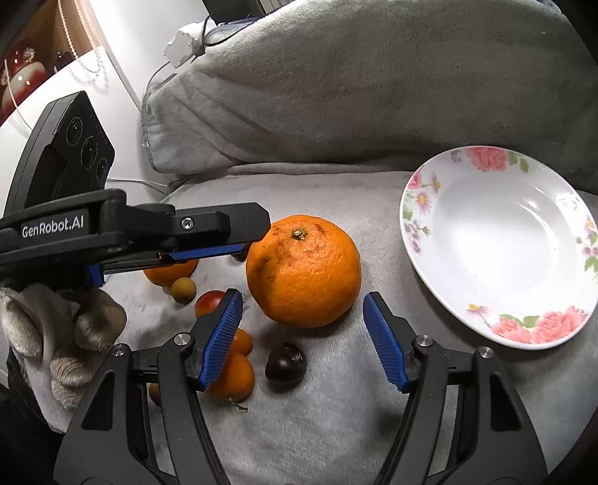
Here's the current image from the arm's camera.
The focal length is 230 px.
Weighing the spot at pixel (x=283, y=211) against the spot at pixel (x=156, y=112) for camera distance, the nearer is the spot at pixel (x=283, y=211).
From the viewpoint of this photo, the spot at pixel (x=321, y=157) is 26.0 cm away.
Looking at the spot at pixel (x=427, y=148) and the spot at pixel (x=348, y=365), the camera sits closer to the spot at pixel (x=348, y=365).
